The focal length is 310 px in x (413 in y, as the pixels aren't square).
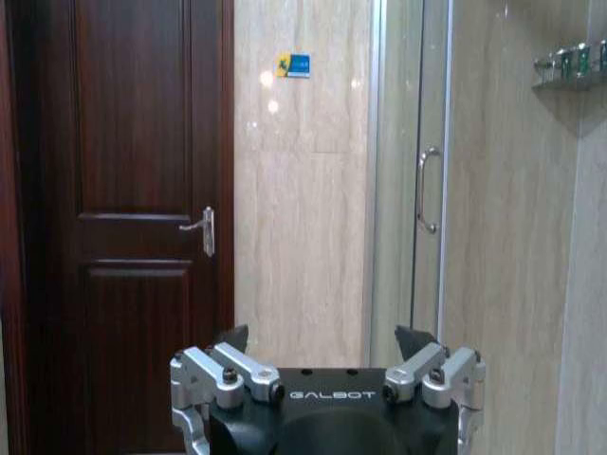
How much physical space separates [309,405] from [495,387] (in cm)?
144.7

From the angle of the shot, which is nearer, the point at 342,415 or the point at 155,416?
the point at 342,415

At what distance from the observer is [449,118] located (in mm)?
693

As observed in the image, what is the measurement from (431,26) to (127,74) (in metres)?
1.089

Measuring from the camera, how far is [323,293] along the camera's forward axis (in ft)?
3.960

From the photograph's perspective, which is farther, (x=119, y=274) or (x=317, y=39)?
(x=119, y=274)

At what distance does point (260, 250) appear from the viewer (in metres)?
1.175

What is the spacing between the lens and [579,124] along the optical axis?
1.198m

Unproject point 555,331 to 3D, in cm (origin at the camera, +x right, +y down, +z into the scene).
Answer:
(103.8, 31.1, 126.7)

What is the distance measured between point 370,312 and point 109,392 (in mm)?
1096

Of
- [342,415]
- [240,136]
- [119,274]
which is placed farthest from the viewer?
[119,274]

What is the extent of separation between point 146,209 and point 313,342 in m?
0.774

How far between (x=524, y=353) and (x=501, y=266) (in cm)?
30.1

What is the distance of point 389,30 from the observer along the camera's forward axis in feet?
3.719

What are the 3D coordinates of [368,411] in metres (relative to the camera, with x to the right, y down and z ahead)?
(0.025, 0.053, 0.121)

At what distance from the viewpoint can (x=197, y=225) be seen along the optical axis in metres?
1.242

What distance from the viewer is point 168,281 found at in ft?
4.100

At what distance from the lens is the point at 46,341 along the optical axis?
1208 mm

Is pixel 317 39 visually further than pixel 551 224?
No

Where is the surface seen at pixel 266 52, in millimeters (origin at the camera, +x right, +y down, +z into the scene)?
(-143, -496, 1135)

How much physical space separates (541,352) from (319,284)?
956 millimetres

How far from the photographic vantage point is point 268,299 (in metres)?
1.189

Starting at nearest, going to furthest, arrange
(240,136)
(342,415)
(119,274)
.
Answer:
(342,415) → (240,136) → (119,274)
